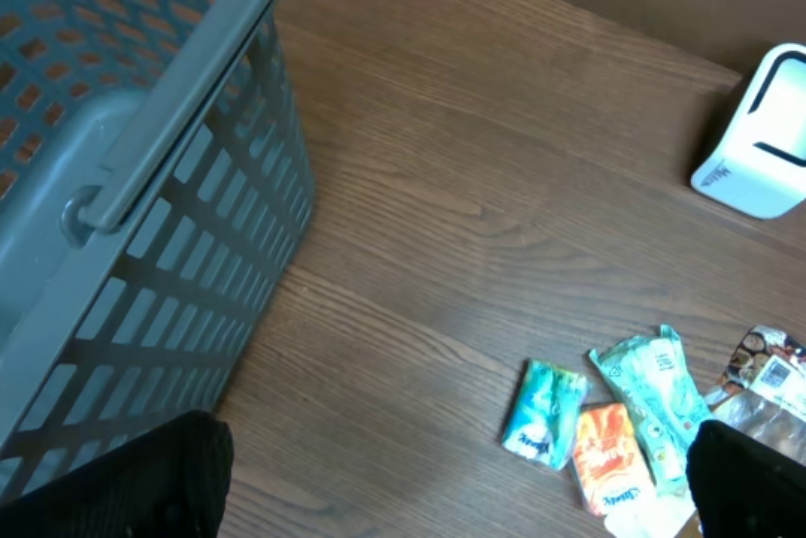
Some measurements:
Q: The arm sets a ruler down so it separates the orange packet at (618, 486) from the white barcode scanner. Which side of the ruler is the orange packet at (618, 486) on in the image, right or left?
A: left
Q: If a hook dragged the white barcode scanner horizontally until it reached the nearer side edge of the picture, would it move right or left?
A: right
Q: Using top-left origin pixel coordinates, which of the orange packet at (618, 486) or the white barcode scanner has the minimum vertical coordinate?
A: the white barcode scanner
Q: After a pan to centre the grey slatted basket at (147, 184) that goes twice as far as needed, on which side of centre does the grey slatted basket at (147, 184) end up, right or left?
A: right
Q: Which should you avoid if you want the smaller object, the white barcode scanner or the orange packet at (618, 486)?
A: the white barcode scanner
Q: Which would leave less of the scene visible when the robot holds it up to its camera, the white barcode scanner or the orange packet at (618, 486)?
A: the white barcode scanner
